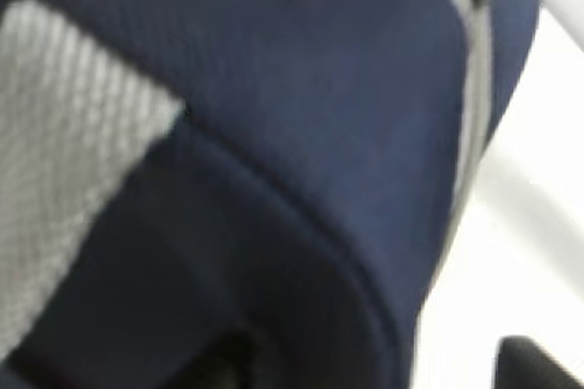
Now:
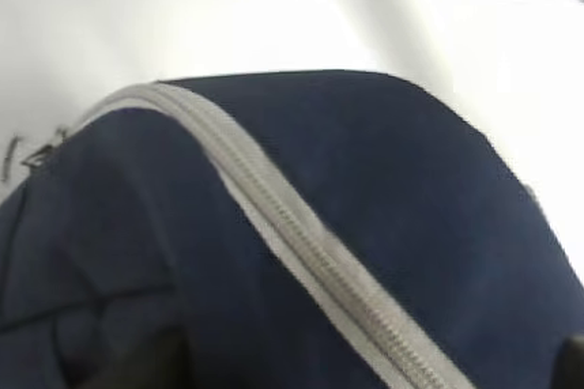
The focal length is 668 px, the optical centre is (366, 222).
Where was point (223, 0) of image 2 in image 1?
out of view
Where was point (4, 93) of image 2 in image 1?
out of view
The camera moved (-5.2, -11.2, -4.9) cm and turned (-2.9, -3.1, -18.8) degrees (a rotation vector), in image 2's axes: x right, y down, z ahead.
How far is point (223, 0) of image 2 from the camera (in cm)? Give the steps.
Match in image 1: out of view, so can't triangulate
Estimated depth ≈ 30.3 cm
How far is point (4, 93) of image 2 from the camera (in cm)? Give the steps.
Match in image 1: out of view, so can't triangulate
Estimated depth ≈ 22.4 cm
